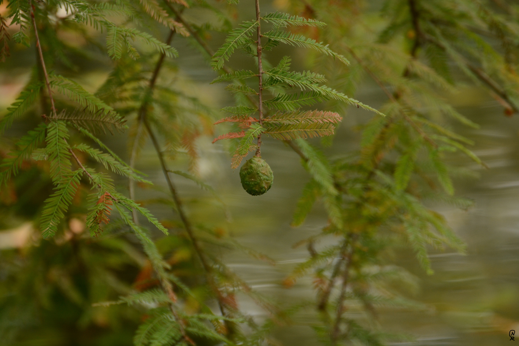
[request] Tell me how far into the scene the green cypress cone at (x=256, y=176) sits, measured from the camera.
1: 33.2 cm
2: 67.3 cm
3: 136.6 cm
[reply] 1
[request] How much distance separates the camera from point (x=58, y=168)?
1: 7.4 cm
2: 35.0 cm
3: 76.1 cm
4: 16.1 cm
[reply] 2
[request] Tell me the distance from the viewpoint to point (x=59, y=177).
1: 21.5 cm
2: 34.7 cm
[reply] 2
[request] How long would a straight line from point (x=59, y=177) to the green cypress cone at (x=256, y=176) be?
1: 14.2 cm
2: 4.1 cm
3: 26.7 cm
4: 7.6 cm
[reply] 1
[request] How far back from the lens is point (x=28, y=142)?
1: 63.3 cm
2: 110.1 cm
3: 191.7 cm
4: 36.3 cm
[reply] 4
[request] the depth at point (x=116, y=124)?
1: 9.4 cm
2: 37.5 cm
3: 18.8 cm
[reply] 2
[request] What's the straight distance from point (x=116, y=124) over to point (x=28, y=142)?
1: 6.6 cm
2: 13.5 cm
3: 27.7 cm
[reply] 1
